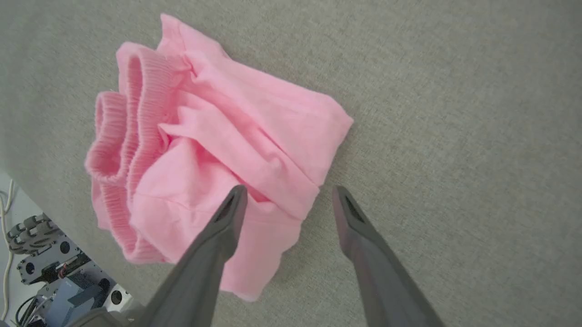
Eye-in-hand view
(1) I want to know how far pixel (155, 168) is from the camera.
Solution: Around 11.6 cm.
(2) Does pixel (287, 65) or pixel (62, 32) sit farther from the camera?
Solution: Pixel (62, 32).
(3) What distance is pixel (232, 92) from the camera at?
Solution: Around 13.4 cm.
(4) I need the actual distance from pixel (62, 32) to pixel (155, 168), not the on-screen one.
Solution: Around 20.9 cm.
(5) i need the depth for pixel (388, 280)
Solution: Around 6.1 cm.
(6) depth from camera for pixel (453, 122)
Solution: Around 15.1 cm.
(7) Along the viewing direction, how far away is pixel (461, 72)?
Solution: Around 15.4 cm.
